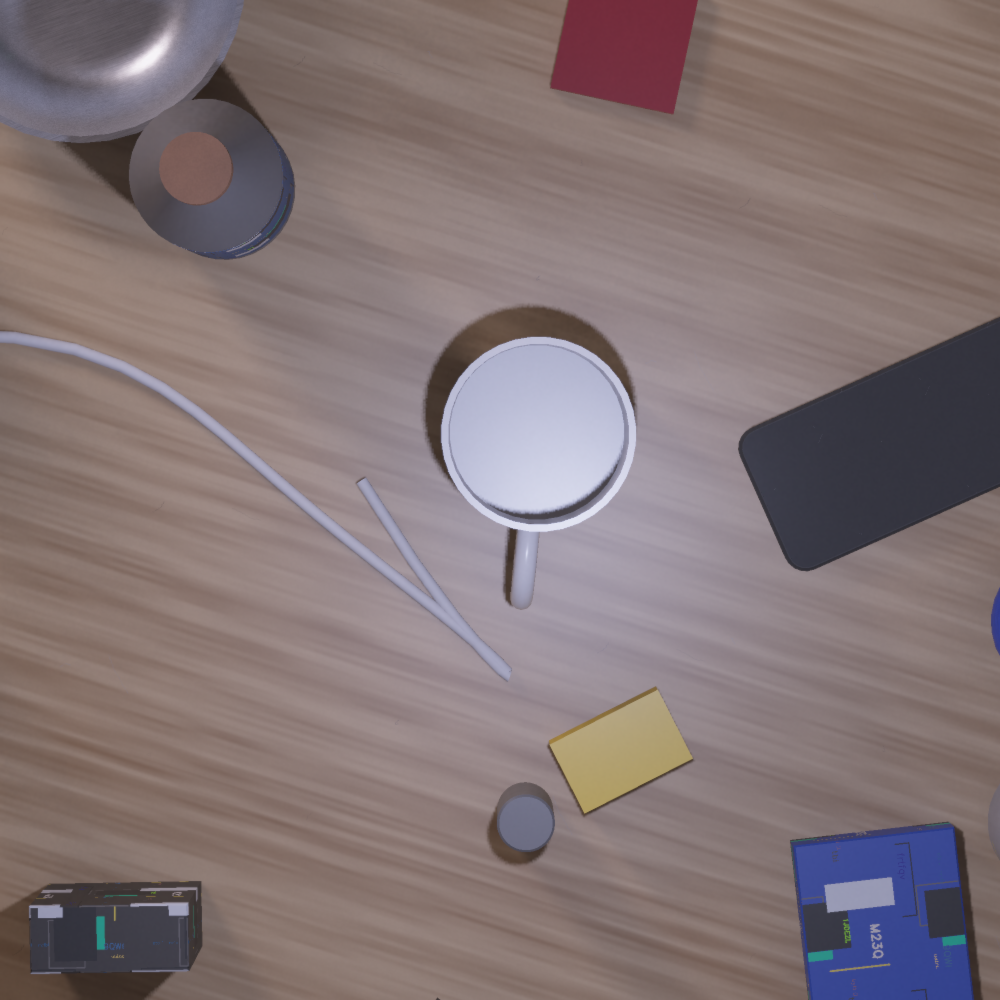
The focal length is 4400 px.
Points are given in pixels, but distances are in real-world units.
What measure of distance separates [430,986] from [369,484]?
0.233 metres

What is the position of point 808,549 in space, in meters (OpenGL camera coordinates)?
(0.141, -0.023, -2.015)

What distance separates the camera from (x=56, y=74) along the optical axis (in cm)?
201.0

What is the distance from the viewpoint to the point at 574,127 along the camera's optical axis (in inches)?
79.43

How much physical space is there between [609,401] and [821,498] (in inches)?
4.20

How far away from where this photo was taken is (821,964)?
6.565 feet

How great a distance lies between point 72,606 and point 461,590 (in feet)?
0.587

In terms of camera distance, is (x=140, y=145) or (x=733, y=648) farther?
(x=733, y=648)

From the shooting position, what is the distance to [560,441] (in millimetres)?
2017

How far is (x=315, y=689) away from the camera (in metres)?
2.024

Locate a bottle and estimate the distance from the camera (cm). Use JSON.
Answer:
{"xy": [211, 179], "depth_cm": 182.2}

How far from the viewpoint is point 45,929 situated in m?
1.938

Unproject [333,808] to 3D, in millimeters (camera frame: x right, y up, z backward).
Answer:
(-77, -142, -2026)

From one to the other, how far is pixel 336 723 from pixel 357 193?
0.799 ft

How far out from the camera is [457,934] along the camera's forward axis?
2.027 metres

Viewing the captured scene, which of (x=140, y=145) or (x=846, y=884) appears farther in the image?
(x=846, y=884)

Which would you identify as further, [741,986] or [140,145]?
[741,986]

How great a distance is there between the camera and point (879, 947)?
6.565 ft
